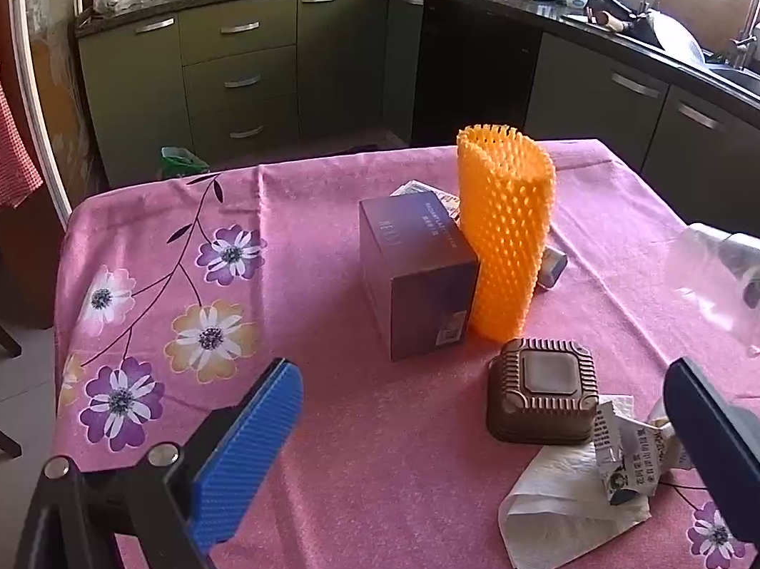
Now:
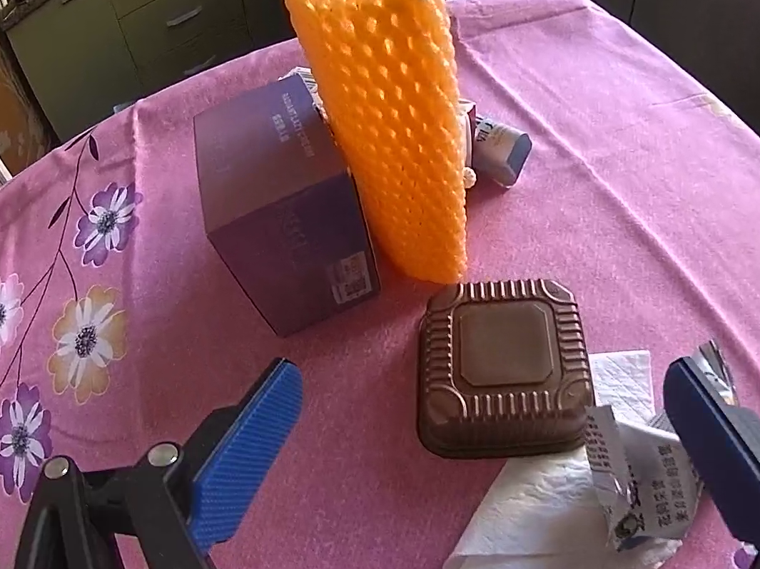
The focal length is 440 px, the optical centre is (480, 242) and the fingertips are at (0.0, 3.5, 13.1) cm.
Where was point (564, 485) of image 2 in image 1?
[577, 464]
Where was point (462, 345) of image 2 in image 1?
[525, 370]
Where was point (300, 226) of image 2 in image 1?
[435, 289]
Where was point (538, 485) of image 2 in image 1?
[561, 462]
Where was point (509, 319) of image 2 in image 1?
[553, 360]
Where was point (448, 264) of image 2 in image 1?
[513, 329]
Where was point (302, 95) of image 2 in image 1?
[440, 207]
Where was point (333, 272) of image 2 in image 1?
[444, 321]
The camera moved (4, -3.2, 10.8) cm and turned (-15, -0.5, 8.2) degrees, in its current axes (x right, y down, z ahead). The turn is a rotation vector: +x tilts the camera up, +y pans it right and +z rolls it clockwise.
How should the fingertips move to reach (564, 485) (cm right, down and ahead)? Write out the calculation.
Match in image 1: (577, 464)
Lens distortion: large, but it mostly cancels out here
Corrected for the turn = (577, 464) rotated by (15, 0.5, -8.2) degrees = (593, 320)
Parallax in y = 320 − 485 = -165 px
Pixels from centre = 320 − 242 = 78 px
Depth = (focal length × move down − pixels from centre × move ahead) / parallax = (440 × (-3.2) − 78 × 10.8) / (-165) = (-1408 − 842.4) / (-165) = -2250.4 / (-165) = 13.6 cm
Right of the camera ≈ 2.9 cm
Down from the camera ≈ 8.6 cm
From the fingertips = (right, down, depth) − fingertips = (2.9, 8.6, 13.6) − (0.0, 3.5, 13.1) = (2.9, 5.1, 0.5) cm
Between the fingers? no
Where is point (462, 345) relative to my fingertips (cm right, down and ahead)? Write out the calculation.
Match in image 1: (525, 370)
Lens distortion: small
Corrected for the turn = (525, 370) rotated by (15, 0.5, -8.2) degrees = (536, 244)
Parallax in y = 244 − 345 = -101 px
Pixels from centre = 244 − 242 = 2 px
Depth = (focal length × move down − pixels from centre × move ahead) / parallax = (440 × (-3.2) − 2 × 10.8) / (-101) = (-1408 − 21.6) / (-101) = -1429.6 / (-101) = 14.2 cm
Right of the camera = (x − centre x) × depth / focal length = (462 − 480) × 14.2 / 440 = -0.6 cm
Down from the camera = (y − centre y) × depth / focal length = (345 − 242) × 14.2 / 440 = 3.3 cm
From the fingertips = (right, down, depth) − fingertips = (-0.6, 3.3, 14.2) − (0.0, 3.5, 13.1) = (-0.6, -0.2, 1.1) cm
Between the fingers? maybe
